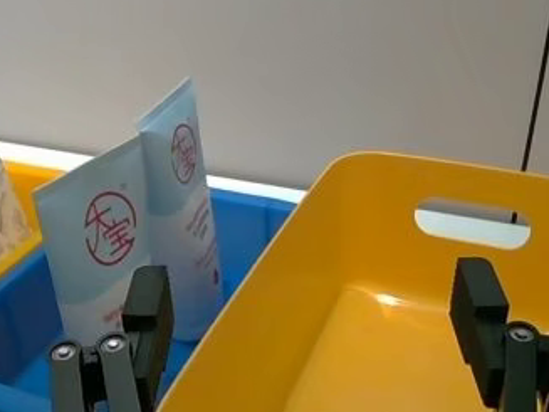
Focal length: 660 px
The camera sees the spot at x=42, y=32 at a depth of 70 cm.
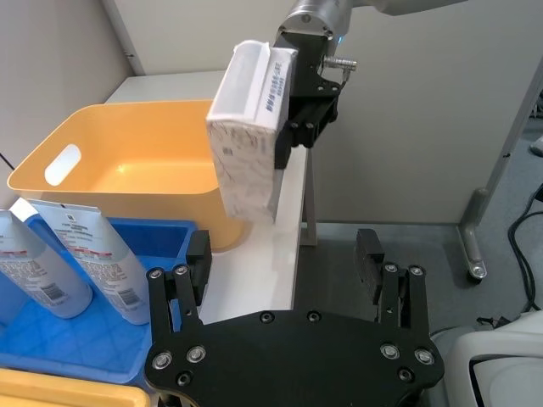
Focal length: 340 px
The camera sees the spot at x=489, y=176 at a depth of 100 cm.
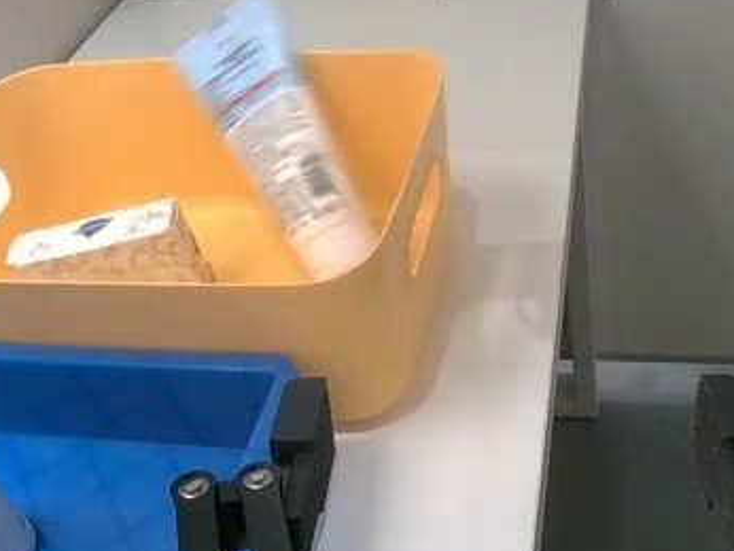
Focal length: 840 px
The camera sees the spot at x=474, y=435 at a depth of 45 cm.
